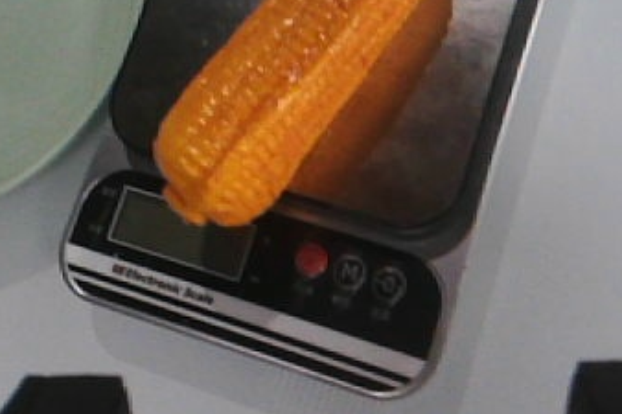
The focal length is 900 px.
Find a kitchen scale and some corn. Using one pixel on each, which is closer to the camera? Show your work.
Kitchen scale: pixel (335, 287), depth ≈ 31.7 cm
Corn: pixel (253, 113), depth ≈ 28.3 cm
Depths: 28.3 < 31.7
Answer: corn
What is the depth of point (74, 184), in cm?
37.4
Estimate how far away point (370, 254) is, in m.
0.317
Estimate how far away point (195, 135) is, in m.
0.284
